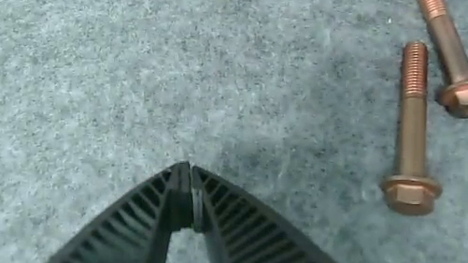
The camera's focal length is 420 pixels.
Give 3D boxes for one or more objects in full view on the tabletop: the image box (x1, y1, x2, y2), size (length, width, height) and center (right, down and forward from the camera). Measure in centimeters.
copper flange bolt: [380, 42, 442, 215], [7.4, 1.8, 1.6], [6.9, -0.4, 17.2] cm

